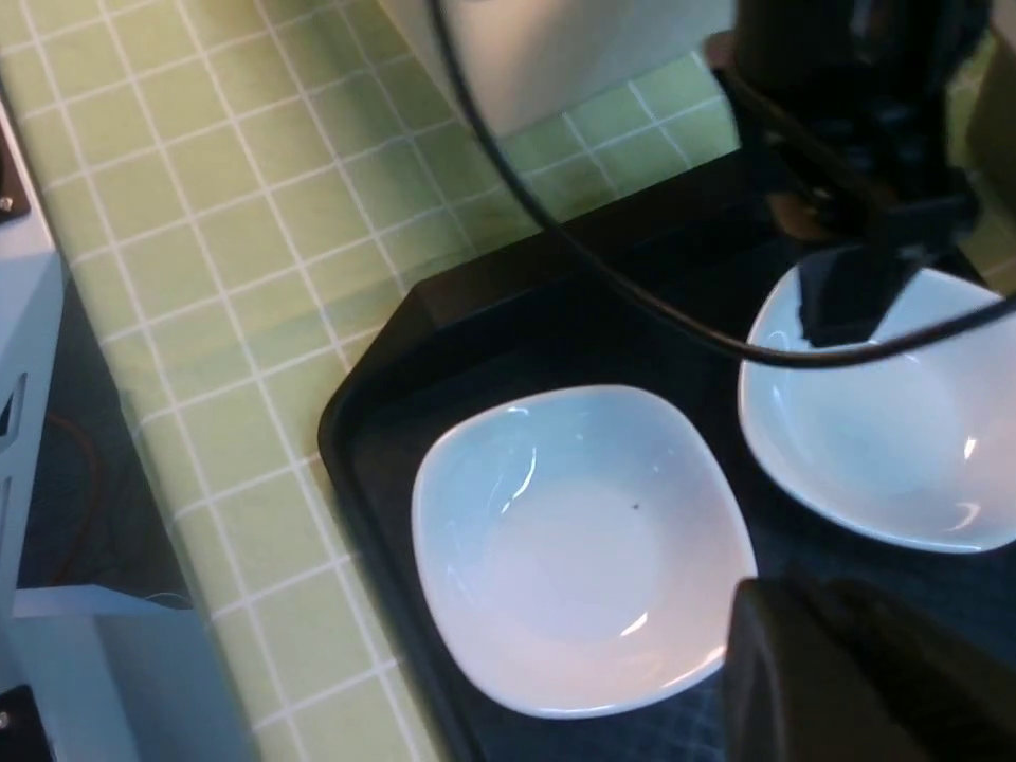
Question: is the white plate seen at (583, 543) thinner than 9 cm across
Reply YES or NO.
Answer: NO

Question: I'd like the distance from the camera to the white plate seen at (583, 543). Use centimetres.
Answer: about 36.8 cm

